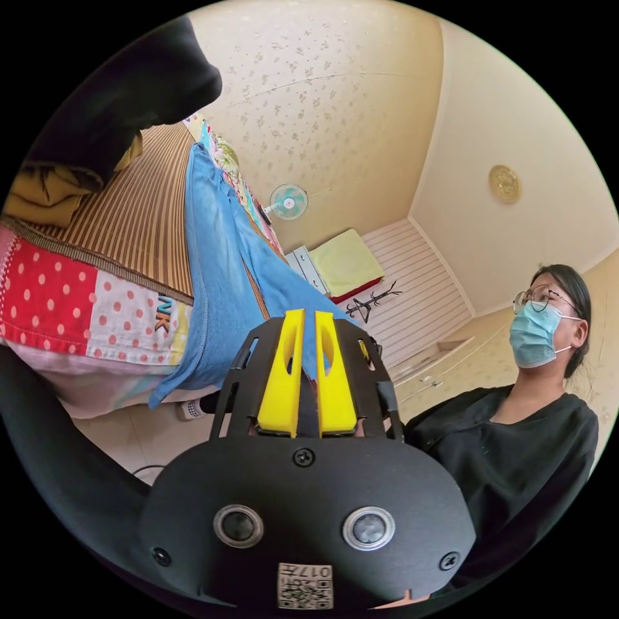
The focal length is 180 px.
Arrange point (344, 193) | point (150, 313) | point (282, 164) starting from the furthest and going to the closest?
point (344, 193) → point (282, 164) → point (150, 313)

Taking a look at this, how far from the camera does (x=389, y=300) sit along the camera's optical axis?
424.9cm

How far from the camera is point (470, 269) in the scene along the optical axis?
10.773 ft

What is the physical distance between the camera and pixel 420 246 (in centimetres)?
434.9

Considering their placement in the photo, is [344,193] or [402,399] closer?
[402,399]

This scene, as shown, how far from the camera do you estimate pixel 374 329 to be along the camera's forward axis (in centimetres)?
420.4

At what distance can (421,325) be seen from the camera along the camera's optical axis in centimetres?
401.3

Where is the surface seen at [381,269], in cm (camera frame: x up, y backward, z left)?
(110.1, -401.0, -160.3)

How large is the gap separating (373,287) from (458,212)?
2.744 m

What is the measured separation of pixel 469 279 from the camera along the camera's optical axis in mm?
3476

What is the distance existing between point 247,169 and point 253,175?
5.67 inches

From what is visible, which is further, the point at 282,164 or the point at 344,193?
the point at 344,193

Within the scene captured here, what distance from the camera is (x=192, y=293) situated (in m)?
0.419

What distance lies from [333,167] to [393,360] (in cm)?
420.7

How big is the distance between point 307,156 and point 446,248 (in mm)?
4010

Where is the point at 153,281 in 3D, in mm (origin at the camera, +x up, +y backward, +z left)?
(74, -295, 342)

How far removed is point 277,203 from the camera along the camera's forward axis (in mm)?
2362

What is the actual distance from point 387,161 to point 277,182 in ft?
7.232

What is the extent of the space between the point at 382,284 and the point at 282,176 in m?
3.299

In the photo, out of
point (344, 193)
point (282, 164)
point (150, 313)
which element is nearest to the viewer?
point (150, 313)

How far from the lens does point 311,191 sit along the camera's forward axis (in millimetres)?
2821

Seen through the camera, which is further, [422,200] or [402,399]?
[422,200]

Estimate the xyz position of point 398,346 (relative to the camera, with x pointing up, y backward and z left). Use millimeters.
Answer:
(-733, -4068, -2069)
